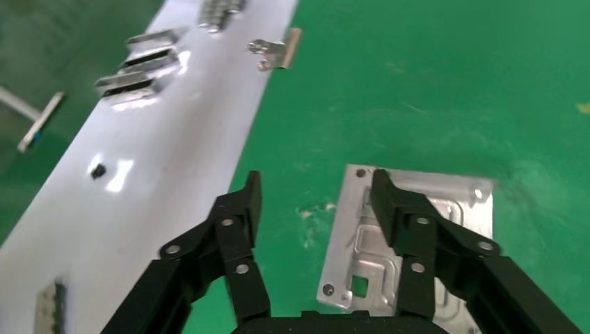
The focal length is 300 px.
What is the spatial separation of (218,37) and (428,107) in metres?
0.484

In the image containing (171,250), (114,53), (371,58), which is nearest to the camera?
(171,250)

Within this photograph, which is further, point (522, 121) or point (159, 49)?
point (159, 49)

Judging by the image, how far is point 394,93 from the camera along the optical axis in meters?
0.301

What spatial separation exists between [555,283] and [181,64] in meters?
0.634

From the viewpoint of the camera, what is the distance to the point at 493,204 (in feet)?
0.744

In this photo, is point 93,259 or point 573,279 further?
point 93,259

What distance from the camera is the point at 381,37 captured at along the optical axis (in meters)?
0.344

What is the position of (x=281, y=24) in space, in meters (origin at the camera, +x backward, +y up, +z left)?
(-0.579, 0.282, 0.028)

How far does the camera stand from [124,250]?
16.25 inches

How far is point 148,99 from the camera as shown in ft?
1.857

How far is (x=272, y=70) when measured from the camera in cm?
36.5

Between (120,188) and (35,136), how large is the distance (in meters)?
1.652

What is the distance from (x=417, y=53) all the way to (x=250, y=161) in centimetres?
20.9

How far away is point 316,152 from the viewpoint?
11.49 inches

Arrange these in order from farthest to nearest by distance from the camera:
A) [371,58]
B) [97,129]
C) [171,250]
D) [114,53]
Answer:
[114,53]
[97,129]
[371,58]
[171,250]

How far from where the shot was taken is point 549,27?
289mm

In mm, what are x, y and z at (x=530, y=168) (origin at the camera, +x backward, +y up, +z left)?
(-232, 2, -182)

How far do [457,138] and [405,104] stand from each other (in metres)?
0.058

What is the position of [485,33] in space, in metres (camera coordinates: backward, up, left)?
(-0.307, 0.140, -0.195)

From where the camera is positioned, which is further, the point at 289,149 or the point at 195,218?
the point at 195,218

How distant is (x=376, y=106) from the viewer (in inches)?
11.77

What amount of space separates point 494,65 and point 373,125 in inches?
5.08
